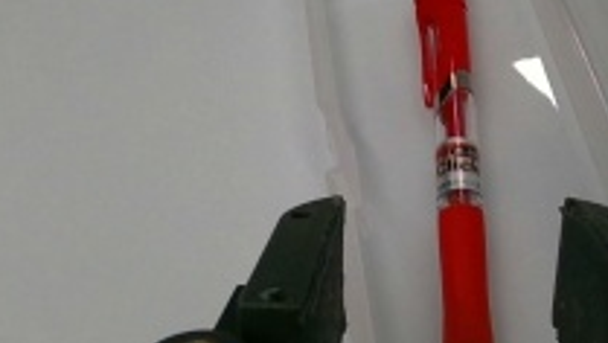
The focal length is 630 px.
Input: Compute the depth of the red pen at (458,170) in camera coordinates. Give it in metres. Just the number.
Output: 0.158
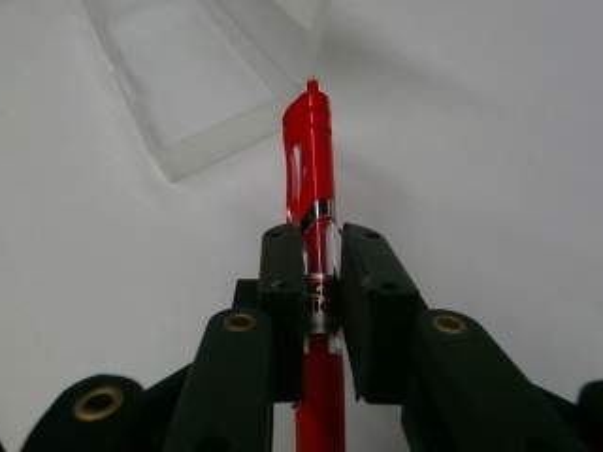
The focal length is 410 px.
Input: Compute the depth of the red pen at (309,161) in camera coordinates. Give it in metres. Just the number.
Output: 0.108
